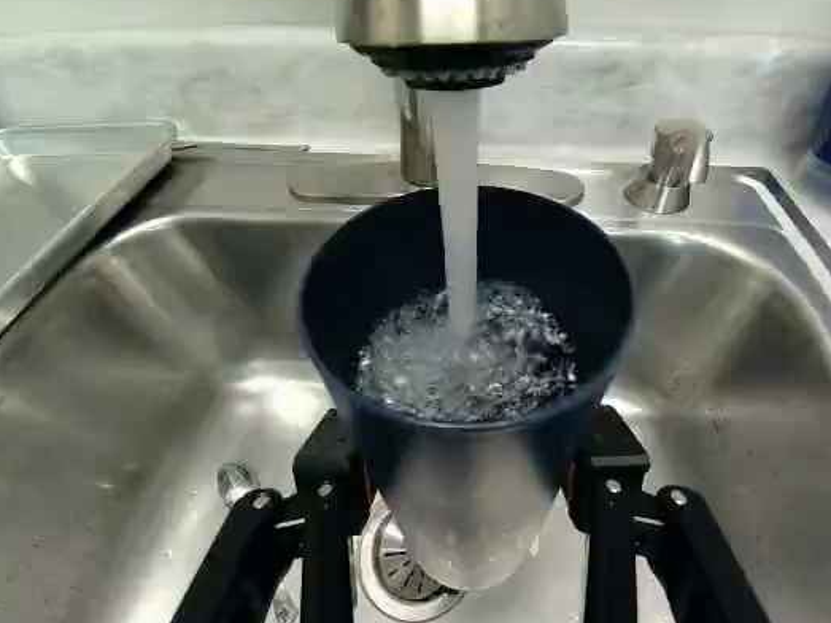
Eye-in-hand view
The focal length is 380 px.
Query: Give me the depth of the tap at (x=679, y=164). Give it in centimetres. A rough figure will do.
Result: approx. 28 centimetres
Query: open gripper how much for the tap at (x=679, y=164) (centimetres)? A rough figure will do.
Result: approx. 5 centimetres
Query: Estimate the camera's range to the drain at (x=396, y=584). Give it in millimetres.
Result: approx. 333 millimetres
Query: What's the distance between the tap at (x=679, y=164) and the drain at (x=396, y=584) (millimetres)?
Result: approx. 418 millimetres
